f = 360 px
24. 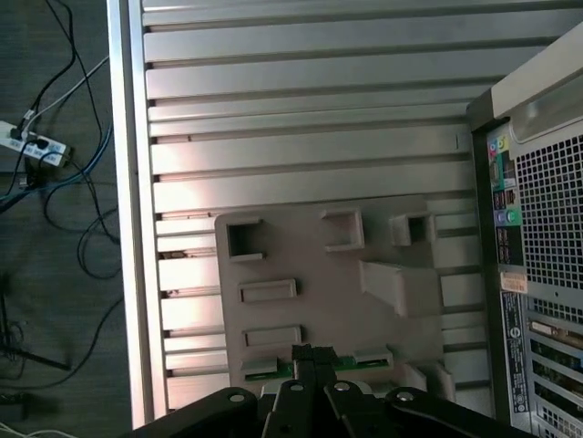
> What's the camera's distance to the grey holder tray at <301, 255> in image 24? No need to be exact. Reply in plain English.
The depth is 0.36m.
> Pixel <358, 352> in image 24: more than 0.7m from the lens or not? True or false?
false
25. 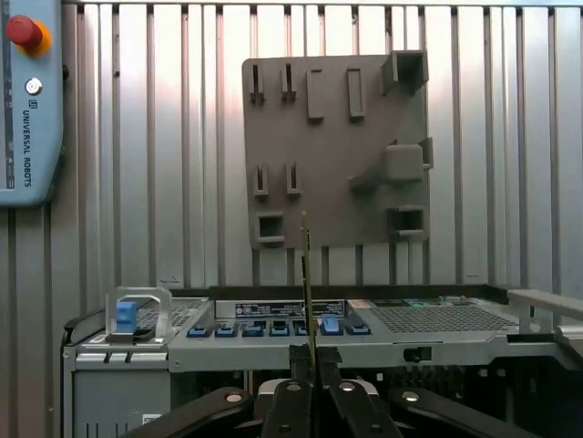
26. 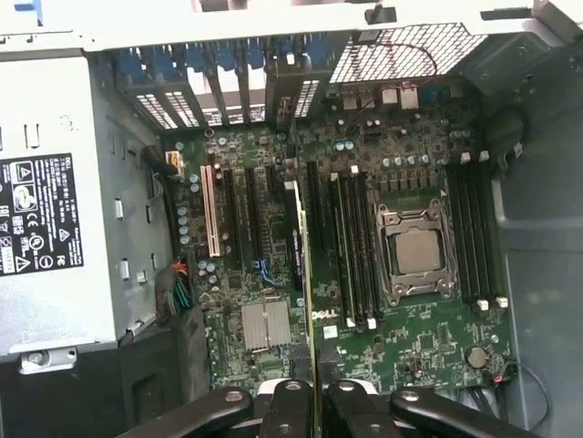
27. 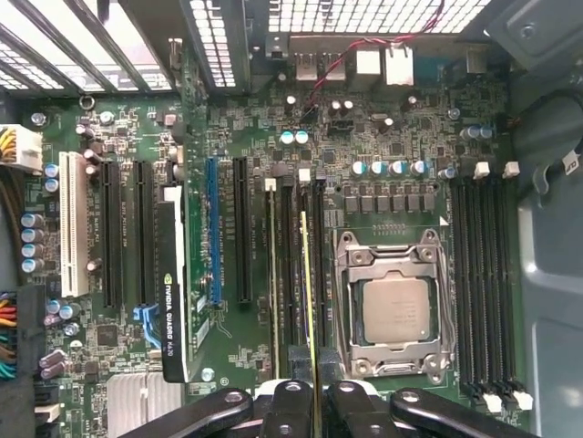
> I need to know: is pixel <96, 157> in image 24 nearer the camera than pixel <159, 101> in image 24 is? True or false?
false
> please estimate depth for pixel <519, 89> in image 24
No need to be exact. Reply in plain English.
0.29m from the camera.
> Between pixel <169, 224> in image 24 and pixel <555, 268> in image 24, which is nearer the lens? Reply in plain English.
Pretty sure it's pixel <555, 268> in image 24.
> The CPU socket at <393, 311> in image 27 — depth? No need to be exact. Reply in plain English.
Close to 0.23m.
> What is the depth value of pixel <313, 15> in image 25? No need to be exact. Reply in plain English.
Estimated at 0.42m.
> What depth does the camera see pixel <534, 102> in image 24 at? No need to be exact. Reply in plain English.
It's roughly 0.29m from the lens.
